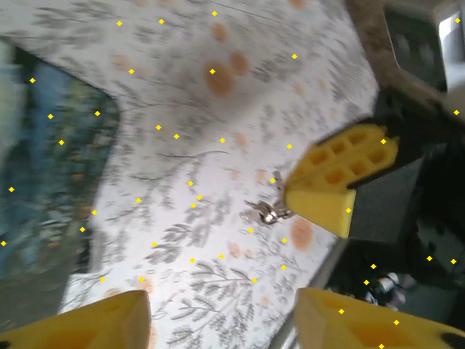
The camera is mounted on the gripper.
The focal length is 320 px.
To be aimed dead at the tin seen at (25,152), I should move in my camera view up.
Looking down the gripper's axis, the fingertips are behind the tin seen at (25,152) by 3 inches.
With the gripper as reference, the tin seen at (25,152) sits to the left.
